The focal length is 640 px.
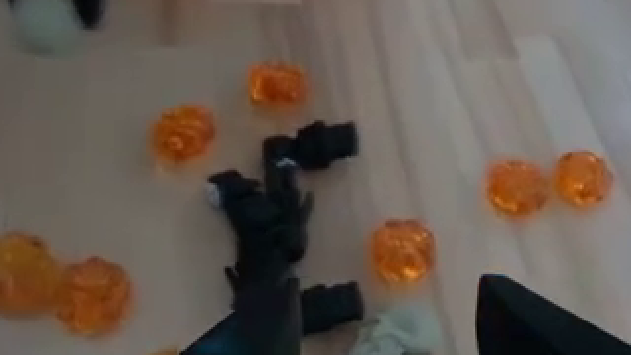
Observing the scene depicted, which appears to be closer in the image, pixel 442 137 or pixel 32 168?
pixel 32 168

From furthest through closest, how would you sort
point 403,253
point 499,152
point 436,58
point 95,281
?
point 436,58 → point 499,152 → point 403,253 → point 95,281

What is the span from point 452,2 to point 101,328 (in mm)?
215

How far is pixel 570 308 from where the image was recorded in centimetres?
22.6

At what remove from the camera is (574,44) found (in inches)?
12.02

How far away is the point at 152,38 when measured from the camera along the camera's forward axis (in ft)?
0.861

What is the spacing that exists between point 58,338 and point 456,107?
0.175 m

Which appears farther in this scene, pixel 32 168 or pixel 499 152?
pixel 499 152

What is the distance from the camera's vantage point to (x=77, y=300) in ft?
0.625

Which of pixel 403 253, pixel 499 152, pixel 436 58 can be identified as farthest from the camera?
pixel 436 58

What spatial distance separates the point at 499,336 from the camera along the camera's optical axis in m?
0.093

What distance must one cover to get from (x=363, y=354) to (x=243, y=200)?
2.51 inches

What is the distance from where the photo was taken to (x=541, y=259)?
0.771ft

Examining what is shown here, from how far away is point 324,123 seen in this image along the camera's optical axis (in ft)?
0.765

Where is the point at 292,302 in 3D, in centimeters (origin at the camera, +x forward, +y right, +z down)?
(9.5, -0.3, 1.9)

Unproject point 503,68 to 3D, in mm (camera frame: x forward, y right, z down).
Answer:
(288, 84, -49)

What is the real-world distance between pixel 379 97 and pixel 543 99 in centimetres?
7.5

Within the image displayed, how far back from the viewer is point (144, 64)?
0.255m

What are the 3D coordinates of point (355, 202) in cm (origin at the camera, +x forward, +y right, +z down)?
(23.5, 1.5, 0.9)

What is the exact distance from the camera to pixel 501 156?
0.259m

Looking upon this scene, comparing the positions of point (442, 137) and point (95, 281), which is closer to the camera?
point (95, 281)

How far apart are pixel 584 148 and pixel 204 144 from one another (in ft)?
0.519

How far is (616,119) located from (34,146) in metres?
0.239
